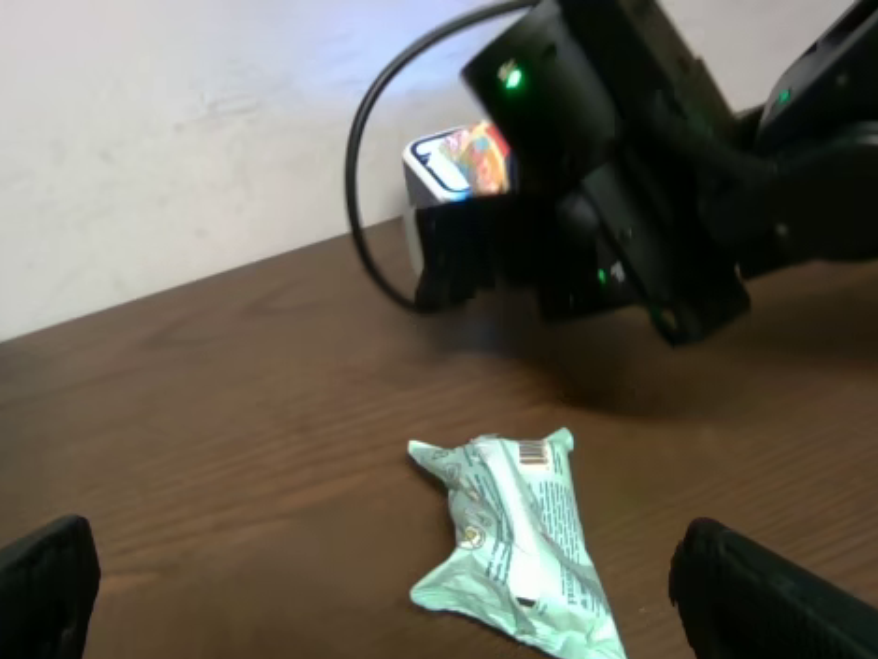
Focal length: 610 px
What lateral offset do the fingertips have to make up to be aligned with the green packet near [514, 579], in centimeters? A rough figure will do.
5 centimeters to the right
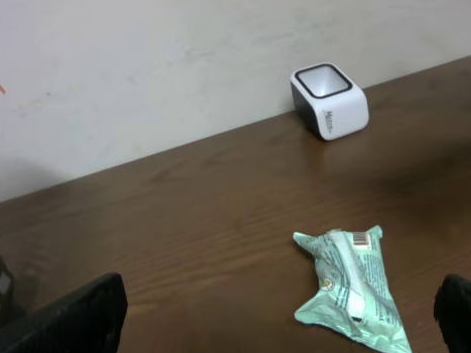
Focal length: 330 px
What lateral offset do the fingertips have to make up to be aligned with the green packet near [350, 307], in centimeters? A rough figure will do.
5 centimeters to the right
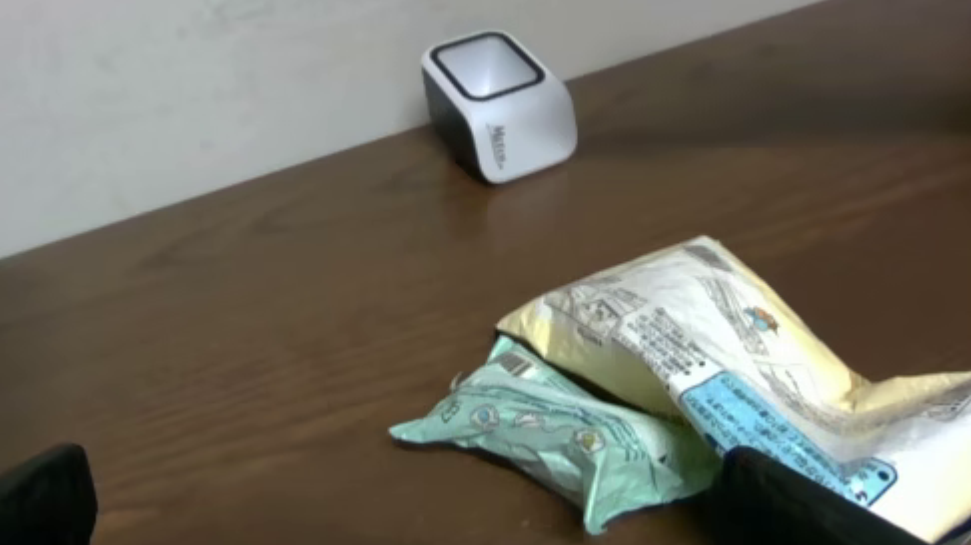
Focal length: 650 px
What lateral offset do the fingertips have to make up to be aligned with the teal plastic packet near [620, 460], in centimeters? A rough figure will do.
9 centimeters to the right
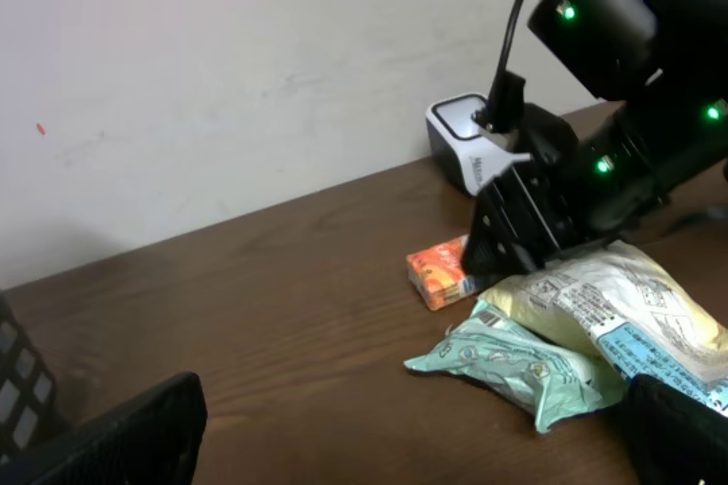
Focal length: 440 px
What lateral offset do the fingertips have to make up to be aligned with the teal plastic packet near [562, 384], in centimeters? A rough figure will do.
9 centimeters to the right
